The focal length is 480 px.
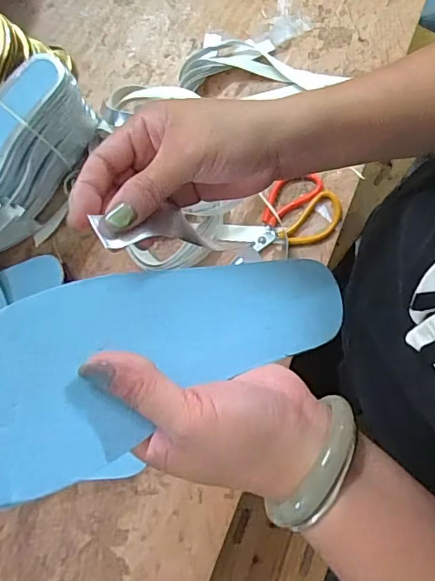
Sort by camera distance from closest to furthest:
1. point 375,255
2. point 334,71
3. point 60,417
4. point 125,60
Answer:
point 60,417 < point 375,255 < point 334,71 < point 125,60

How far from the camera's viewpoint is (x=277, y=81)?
2.304 feet

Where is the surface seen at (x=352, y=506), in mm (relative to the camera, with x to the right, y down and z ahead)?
(72, 107, 271)

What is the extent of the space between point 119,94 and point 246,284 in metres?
0.548

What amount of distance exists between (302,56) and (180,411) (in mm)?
630

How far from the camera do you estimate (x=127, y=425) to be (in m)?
0.276

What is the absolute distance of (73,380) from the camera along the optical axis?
0.265 m

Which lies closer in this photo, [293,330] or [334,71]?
[293,330]

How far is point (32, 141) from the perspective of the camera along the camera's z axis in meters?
0.629

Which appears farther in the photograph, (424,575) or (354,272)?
(354,272)

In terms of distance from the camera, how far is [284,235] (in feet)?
2.237

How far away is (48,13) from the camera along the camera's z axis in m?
0.807

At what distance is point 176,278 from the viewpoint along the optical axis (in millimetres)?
300

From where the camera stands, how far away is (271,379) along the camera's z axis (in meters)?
0.294

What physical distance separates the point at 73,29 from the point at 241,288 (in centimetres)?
70.6

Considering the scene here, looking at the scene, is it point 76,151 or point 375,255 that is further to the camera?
point 76,151

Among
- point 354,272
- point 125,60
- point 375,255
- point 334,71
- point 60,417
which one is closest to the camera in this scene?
point 60,417

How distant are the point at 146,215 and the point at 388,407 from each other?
0.653 ft

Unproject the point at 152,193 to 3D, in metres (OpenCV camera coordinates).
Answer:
(-0.036, -0.056, 0.276)

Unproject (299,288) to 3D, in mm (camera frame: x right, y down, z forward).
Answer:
(58, -2, 335)

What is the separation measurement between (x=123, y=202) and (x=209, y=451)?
0.136 metres

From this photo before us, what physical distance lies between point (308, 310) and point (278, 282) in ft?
0.099

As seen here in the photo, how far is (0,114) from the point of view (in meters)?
0.615
